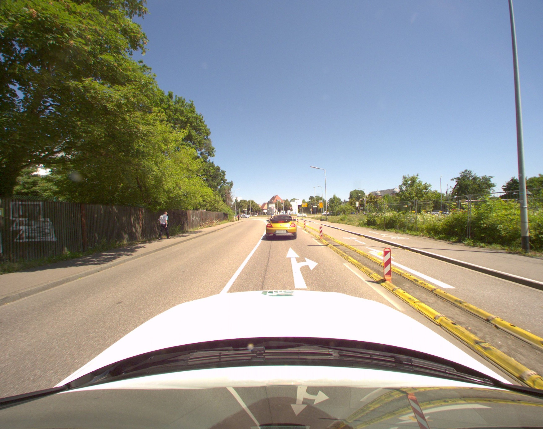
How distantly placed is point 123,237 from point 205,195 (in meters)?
6.59

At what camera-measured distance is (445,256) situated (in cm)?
645

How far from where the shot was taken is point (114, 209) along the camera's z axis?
1021 centimetres

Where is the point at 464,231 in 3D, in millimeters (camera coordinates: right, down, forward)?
(8210, 768, 8830)

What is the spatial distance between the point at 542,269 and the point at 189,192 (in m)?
15.6

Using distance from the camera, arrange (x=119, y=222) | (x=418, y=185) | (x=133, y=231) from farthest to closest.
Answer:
(x=418, y=185) → (x=133, y=231) → (x=119, y=222)

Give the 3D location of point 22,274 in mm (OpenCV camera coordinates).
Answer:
(-6694, 1595, 5371)

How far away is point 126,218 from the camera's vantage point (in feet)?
36.5

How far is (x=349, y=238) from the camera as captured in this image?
1190 cm

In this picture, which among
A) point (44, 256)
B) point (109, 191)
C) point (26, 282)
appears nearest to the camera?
point (26, 282)

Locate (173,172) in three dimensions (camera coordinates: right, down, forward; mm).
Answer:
(-6169, -2458, 12349)

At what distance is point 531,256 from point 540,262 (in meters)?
0.67

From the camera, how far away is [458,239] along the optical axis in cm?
867

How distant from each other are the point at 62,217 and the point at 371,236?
14029 millimetres

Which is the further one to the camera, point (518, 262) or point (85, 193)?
point (85, 193)

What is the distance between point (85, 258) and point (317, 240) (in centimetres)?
990

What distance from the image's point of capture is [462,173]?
48866 millimetres

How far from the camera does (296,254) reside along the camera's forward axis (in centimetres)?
748

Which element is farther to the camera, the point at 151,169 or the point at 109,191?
the point at 109,191

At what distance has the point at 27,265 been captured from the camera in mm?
5889

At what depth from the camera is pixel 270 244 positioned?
1012 centimetres

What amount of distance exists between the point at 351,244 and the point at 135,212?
12.1 meters

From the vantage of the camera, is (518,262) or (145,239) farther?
(145,239)
